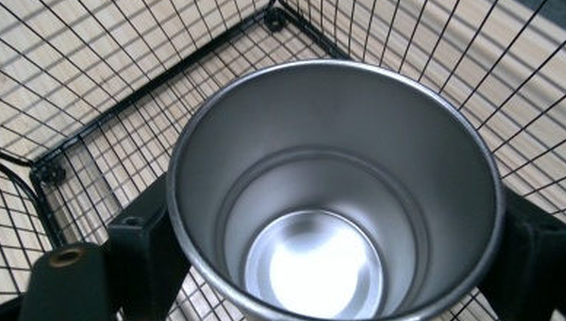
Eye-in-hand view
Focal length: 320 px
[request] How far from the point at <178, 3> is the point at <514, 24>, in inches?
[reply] 9.8 in
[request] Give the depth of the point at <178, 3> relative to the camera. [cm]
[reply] 25.5 cm
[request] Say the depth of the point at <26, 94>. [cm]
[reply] 23.6 cm
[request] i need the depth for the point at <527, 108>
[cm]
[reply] 18.9 cm
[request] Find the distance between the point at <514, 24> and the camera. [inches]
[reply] 8.3 in
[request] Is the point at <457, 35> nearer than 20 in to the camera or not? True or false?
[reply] True
